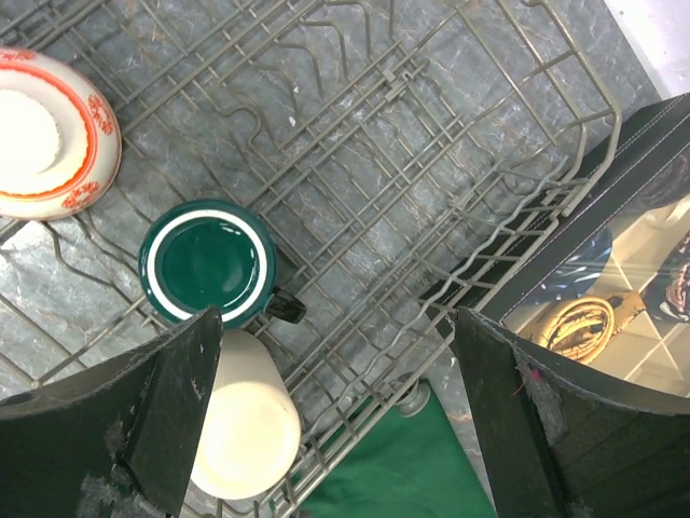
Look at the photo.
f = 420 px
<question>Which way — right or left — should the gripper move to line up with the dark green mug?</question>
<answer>left</answer>
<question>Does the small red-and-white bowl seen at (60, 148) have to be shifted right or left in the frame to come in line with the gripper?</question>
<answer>right</answer>
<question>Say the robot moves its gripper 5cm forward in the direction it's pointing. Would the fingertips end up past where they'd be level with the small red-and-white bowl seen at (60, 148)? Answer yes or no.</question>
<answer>no</answer>
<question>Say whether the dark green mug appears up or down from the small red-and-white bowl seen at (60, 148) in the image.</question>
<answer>down</answer>
